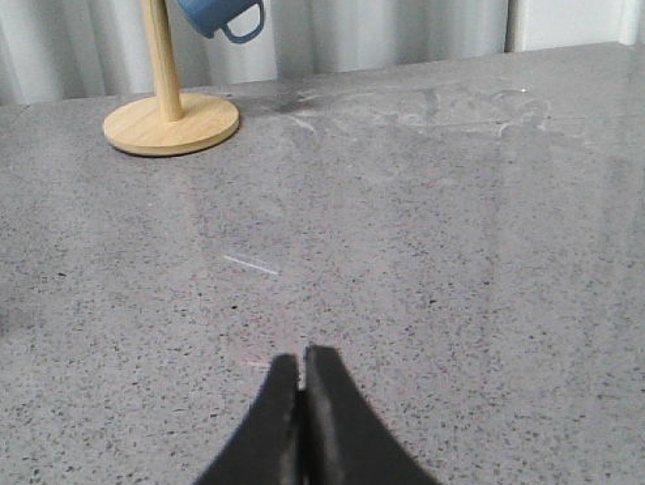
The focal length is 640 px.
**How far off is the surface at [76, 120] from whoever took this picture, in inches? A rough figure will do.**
26 inches

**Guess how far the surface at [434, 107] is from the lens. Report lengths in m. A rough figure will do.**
0.61 metres

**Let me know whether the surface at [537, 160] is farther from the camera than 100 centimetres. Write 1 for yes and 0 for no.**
0

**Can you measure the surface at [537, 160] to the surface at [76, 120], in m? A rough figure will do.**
0.45 metres

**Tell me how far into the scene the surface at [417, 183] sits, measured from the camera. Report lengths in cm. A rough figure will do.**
48 centimetres

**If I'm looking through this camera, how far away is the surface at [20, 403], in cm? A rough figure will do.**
31 centimetres

